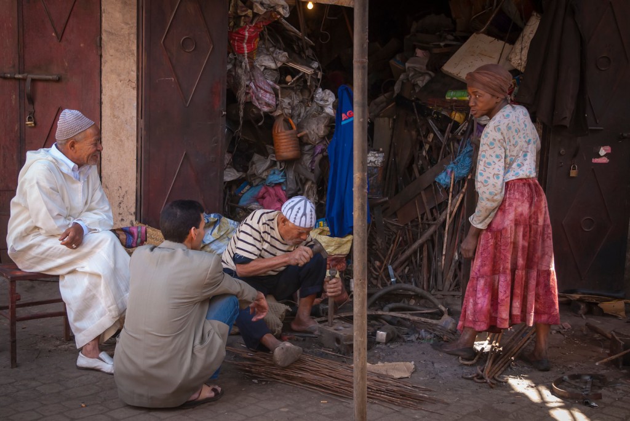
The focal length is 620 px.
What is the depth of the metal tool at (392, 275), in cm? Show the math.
Edges: (389, 264), (394, 284)
Real size across the view: about 21.5 cm
Size in pixels = sqrt((394 - 389)^2 + (284 - 264)^2) = 21 px
Depth = focal length * real size / size in pixels = 620 * 21.5 / 21 = 634.8 cm
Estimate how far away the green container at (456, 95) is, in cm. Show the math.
Edges: (445, 95), (468, 95)
Real size across the view: about 25.1 cm
Size in pixels = 468 - 445 = 23 px
Depth = focal length * real size / size in pixels = 620 * 25.1 / 23 = 676.6 cm
